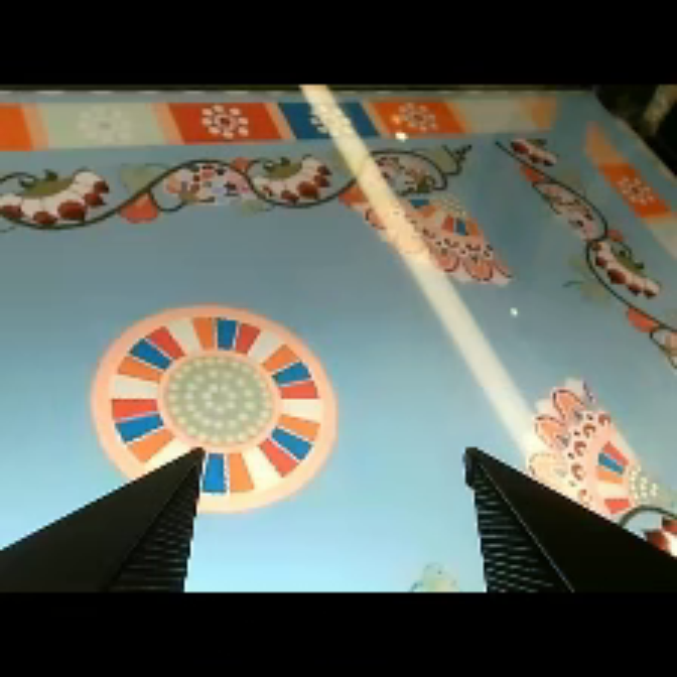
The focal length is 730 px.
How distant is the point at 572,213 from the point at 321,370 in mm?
445

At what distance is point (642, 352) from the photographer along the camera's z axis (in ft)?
2.61

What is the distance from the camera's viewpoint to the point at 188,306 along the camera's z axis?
681 mm

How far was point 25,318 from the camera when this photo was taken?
63.0 centimetres

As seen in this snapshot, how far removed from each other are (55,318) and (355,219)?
0.34 meters

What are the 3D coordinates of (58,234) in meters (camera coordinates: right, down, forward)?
(-0.246, -0.111, 0.695)

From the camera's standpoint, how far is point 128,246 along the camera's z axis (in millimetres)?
708

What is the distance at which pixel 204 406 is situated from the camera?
2.037 feet

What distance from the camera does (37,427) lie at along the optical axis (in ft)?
1.87

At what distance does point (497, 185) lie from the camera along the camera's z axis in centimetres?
91.3

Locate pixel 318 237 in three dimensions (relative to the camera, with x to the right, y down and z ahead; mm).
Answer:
(4, -121, 780)

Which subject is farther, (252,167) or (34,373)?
(252,167)

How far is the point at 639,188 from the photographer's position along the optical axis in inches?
38.84

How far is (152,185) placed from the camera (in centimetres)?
76.4

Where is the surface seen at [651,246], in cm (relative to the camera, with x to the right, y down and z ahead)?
(42.3, -13.1, 91.5)

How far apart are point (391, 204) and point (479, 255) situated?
117 millimetres

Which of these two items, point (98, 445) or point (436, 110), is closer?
point (98, 445)

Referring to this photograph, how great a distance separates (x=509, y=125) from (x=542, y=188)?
0.13 metres

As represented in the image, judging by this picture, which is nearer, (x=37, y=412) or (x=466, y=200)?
(x=37, y=412)

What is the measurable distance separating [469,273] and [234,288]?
0.27 m

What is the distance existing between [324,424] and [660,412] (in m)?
0.36
